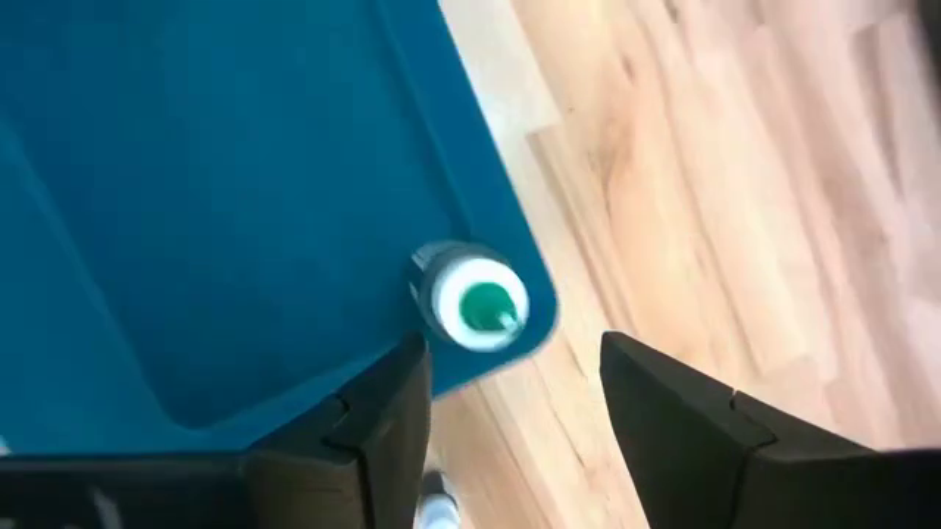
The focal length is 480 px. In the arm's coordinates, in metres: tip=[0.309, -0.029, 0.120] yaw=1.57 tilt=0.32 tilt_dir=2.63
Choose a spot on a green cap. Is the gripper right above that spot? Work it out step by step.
Green cap: pixel (488, 307)
Spot straight below the gripper: (490, 321)
Gap right in the picture ~ 0.000 m
Gap up in the picture ~ 0.004 m
Picture right, in the arm's axes = (cos(yaw), sin(yaw)) = (cos(1.57), sin(1.57)) = (0.001, 1.000)
Picture up, in the arm's axes = (-sin(yaw), cos(yaw)) = (-1.000, 0.001)
Move = gap right * picture right + gap up * picture up = 0.000 * (0.001, 1.000) + 0.004 * (-1.000, 0.001) = (-0.004, 0.000) m
Goal = tip + move = (0.309, -0.029) + (-0.004, 0.000) = (0.305, -0.029) m
Length of the move = sqrt((-0.004)**2 + 0.000**2) = 0.004 m
Lined up (within 0.02 m)? 0.004 < 0.02, so yes
